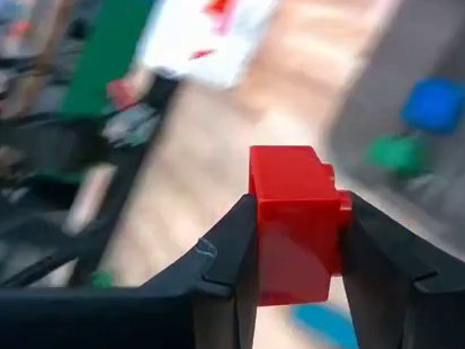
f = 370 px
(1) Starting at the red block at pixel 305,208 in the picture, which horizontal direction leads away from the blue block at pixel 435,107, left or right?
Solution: Left
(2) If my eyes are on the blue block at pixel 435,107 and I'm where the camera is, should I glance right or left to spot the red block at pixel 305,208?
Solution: Left
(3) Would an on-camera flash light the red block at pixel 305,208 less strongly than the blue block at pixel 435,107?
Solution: No
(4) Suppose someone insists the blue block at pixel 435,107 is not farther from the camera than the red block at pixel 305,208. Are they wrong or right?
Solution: Wrong
